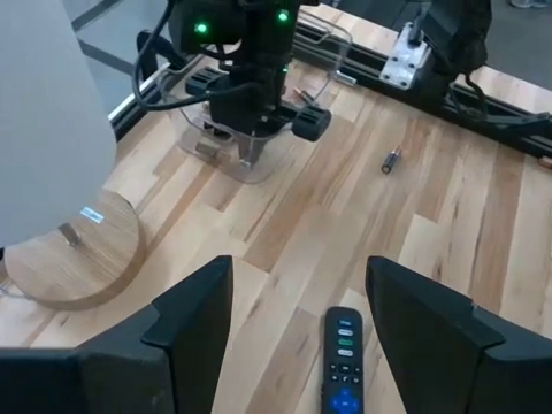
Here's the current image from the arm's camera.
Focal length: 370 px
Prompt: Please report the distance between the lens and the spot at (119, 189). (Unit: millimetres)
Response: 482

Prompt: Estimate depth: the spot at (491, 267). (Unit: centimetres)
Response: 47.9

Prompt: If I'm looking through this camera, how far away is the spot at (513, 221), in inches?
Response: 20.5

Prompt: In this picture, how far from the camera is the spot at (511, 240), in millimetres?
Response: 504

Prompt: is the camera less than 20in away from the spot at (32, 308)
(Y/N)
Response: Y.

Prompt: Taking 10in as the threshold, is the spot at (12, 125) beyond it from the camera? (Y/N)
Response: N.

